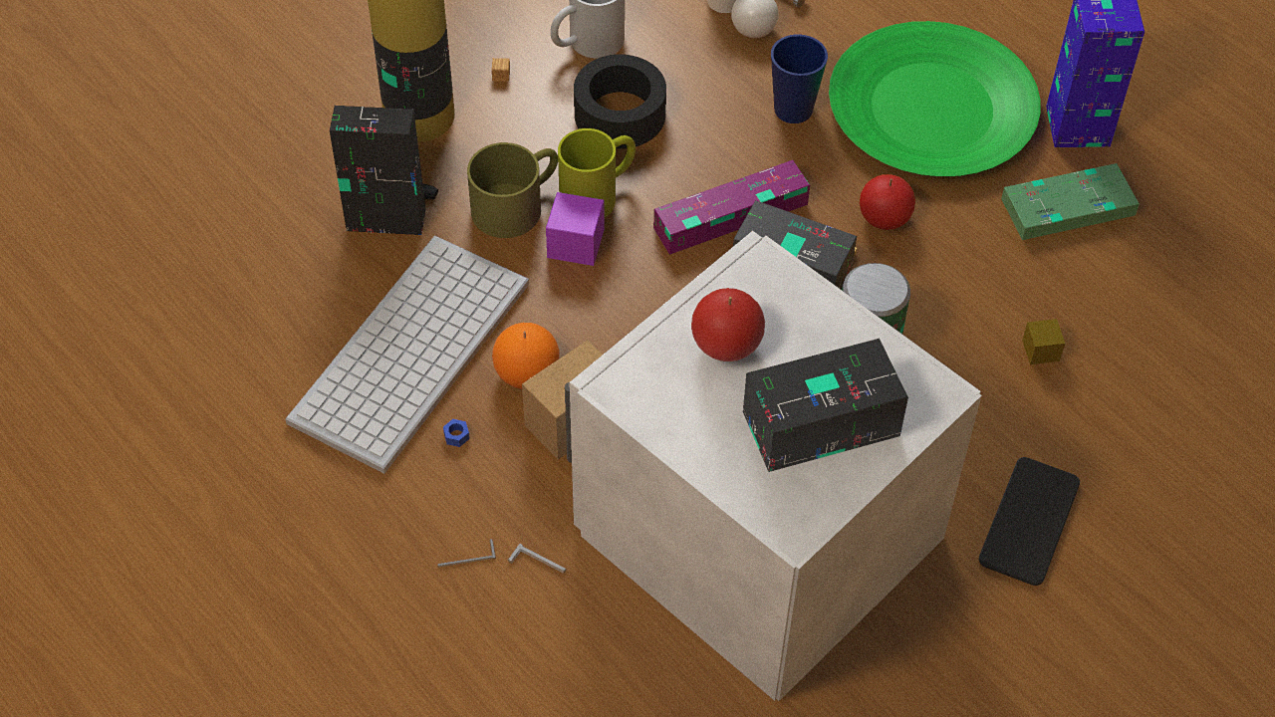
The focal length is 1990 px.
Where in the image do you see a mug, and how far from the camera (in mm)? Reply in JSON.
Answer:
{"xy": [592, 27], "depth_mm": 2490}

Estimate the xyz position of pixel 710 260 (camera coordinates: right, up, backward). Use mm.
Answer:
(86, 115, -2344)

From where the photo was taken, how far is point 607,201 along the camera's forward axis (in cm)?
236.0

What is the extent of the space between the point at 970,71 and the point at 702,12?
1.158 feet

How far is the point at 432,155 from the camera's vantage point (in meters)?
2.436

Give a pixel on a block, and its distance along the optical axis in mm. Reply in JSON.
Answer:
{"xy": [500, 69], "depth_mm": 2492}

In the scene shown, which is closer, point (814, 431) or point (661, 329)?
point (814, 431)

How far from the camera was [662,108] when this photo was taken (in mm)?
2436

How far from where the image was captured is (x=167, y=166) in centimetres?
242.1

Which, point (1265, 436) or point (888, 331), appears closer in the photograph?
point (888, 331)

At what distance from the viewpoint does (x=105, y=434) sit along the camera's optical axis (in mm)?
2193

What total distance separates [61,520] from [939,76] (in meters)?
1.193

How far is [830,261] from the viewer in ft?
7.395

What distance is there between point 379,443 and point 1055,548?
0.734 metres

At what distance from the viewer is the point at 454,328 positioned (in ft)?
7.421

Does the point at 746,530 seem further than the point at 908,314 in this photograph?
No

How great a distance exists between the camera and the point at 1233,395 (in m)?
2.238

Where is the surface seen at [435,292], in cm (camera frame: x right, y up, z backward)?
(-23.2, 7.6, -229.2)

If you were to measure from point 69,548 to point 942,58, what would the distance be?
122.2 cm
